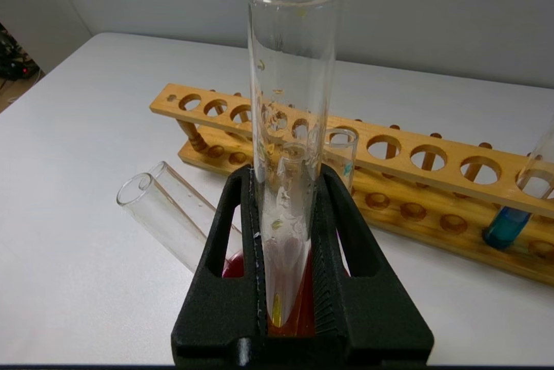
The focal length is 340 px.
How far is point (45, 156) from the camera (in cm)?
45.7
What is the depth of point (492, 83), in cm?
35.6
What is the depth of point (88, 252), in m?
0.34
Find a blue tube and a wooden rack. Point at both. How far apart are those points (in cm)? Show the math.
Blue tube: pixel (501, 233), depth ≈ 23.3 cm
Wooden rack: pixel (428, 204), depth ≈ 27.7 cm
Difference across the image ≈ 3.4 cm
Depth difference = 27.7 - 23.3 = 4.4 cm
Total distance = √(difference across the image² + depth difference²) = √(3.4² + 4.4²) = 5.6 cm
